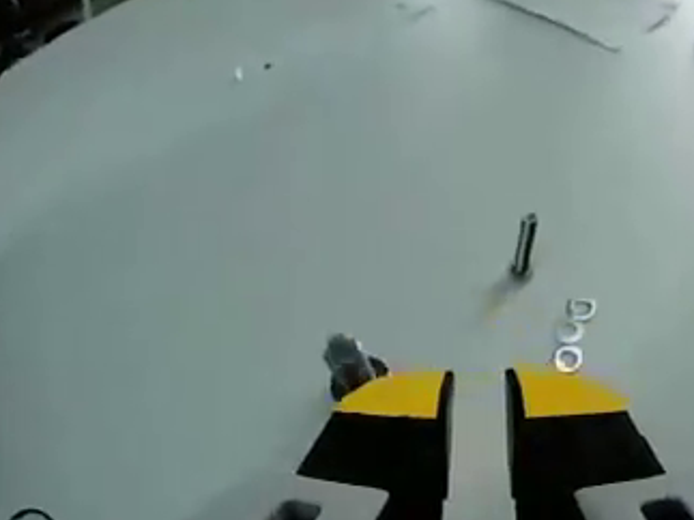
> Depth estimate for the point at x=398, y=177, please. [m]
approx. 0.375 m
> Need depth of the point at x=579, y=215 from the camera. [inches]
approx. 12.6 in
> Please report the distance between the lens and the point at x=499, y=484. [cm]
approx. 22.7 cm
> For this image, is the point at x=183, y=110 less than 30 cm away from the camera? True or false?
false
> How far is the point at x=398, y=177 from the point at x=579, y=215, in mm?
approx. 152 mm
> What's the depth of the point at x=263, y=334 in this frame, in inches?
approx. 12.3 in
